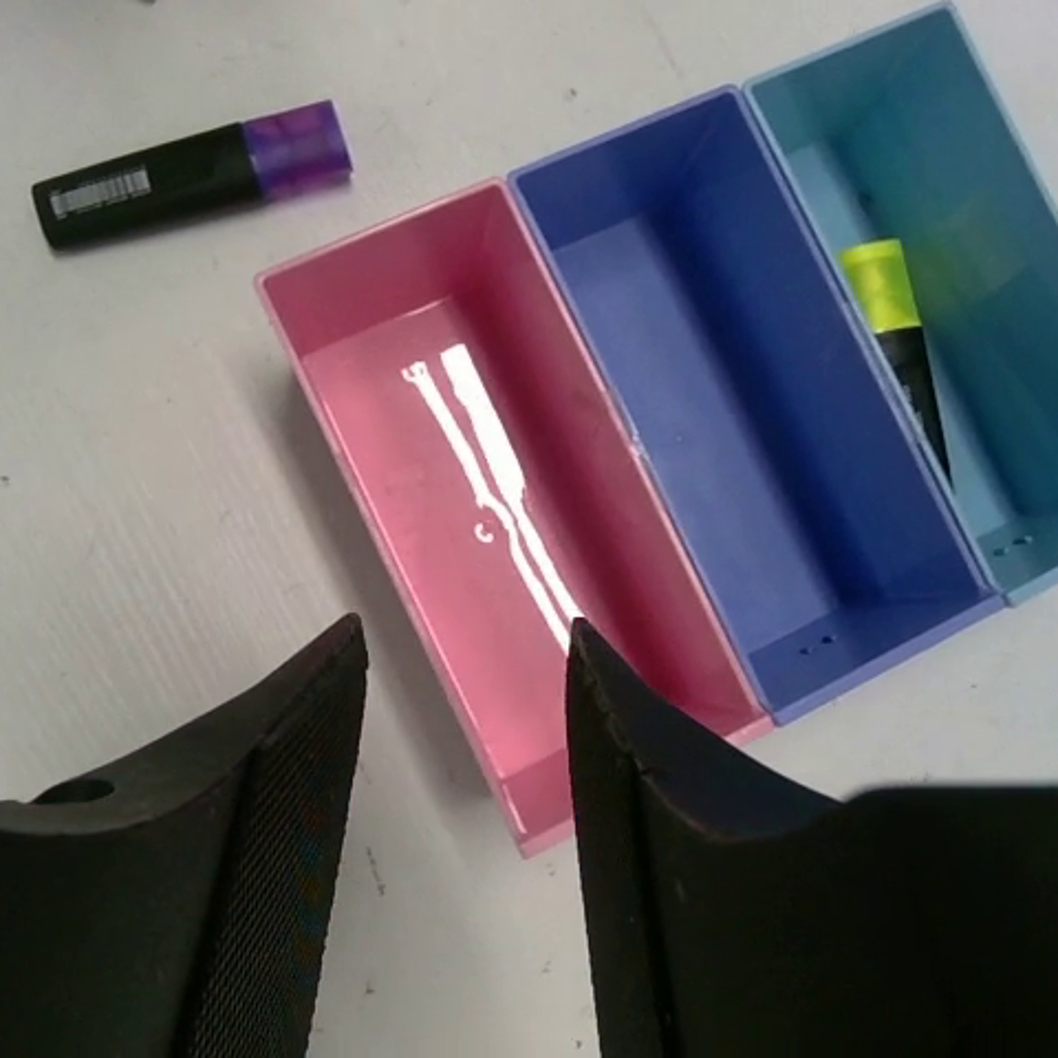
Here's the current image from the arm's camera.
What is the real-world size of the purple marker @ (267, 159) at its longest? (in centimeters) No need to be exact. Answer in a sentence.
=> The span of the purple marker @ (267, 159) along its longest direction is 10 centimeters.
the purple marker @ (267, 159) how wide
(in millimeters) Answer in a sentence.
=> The purple marker @ (267, 159) is roughly 25 millimeters across.
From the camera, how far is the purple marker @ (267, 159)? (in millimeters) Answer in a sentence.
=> The camera is separated from the purple marker @ (267, 159) by 288 millimeters.
